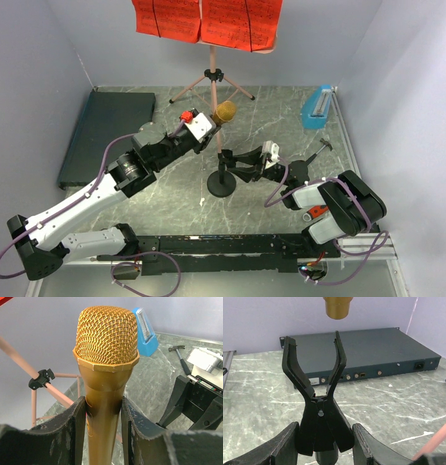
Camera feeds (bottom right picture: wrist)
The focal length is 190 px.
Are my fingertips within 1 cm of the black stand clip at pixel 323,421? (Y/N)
N
